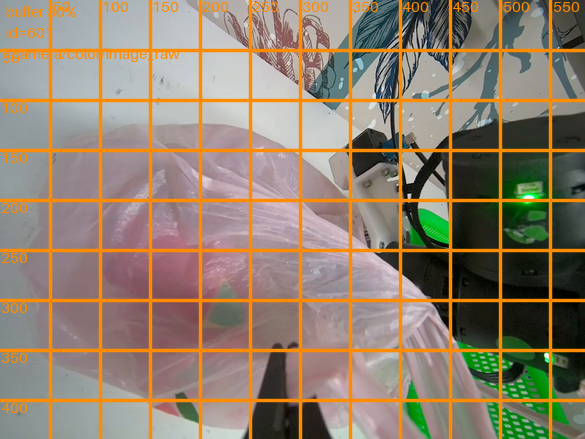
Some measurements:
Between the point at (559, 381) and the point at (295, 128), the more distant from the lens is the point at (295, 128).
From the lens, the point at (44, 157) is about 7.8 inches away.
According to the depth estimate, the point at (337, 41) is 19.9 inches from the camera.
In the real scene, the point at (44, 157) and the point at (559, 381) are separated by 14.7 inches, point to point.
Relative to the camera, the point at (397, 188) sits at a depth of 8.4 inches.
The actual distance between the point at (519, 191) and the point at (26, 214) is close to 11.9 inches.
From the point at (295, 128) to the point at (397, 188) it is 11.6 inches.
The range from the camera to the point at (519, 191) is 4.2 inches.
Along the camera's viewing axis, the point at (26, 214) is 6.9 inches out.
